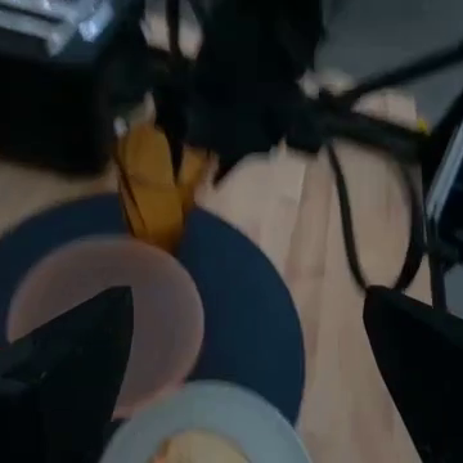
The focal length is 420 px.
Operator: Depth to the pale pink bowl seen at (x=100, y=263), please. Tell me briefly.
Robot: Looks like 0.447 meters.
Operator: If you want to line up with the pale pink bowl, is it a left or a right move? Tell me briefly.
Robot: Looks like left.
